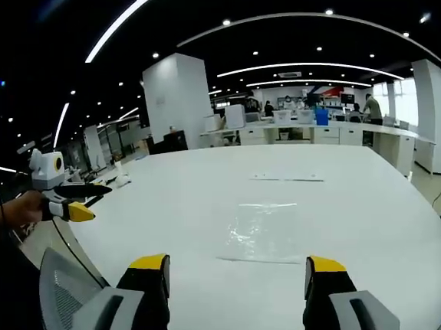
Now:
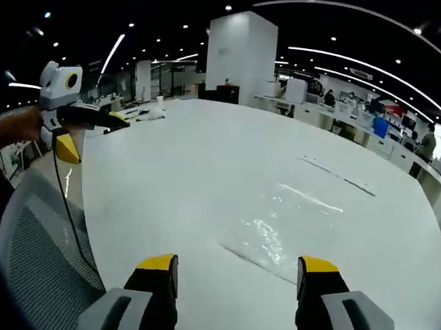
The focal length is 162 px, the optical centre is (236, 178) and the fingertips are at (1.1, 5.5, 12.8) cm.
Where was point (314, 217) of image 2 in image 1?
[278, 219]
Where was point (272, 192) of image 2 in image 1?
[238, 212]
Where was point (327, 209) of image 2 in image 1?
[284, 208]
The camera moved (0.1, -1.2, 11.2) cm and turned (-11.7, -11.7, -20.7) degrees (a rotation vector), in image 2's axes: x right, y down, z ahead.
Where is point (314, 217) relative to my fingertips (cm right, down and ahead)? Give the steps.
In image 1: (278, 219)
Lens distortion: too large to triangulate
Depth ≈ 28.3 cm
Right of the camera ≈ 15.3 cm
Down from the camera ≈ 7.7 cm
From the fingertips = (right, down, depth) - fingertips = (15.3, 7.7, 28.3) - (1.1, 5.5, 12.8) = (14.2, 2.2, 15.5) cm
Would the fingertips close on that exact spot? no
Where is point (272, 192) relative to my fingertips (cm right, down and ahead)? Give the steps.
In image 1: (238, 212)
Lens distortion: small
With the camera's turn undone = (238, 212) rotated by (11.7, 11.7, 20.7) degrees = (264, 184)
Parallax in x = 264 - 272 = -8 px, too small to triangulate
Depth ≈ 34.0 cm
Right of the camera ≈ 7.8 cm
Down from the camera ≈ 3.0 cm
From the fingertips = (right, down, depth) - fingertips = (7.8, 3.0, 34.0) - (1.1, 5.5, 12.8) = (6.7, -2.5, 21.2) cm
Would the fingertips close on that exact spot? no
